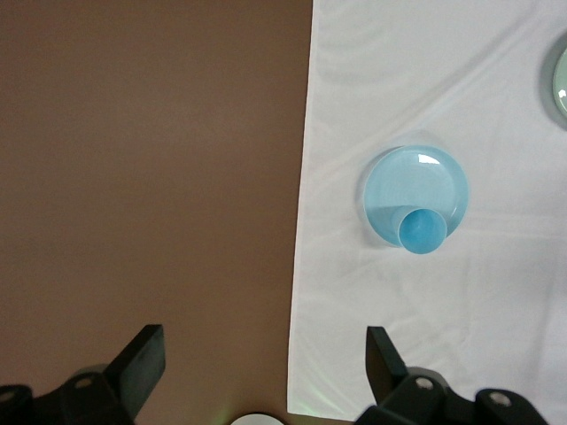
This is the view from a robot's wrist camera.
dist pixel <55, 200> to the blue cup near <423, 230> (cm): 67.6
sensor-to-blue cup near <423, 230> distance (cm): 58.7
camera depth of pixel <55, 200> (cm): 64.4
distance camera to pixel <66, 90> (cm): 61.2
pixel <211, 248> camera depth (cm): 65.0
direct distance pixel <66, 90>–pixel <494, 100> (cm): 75.8
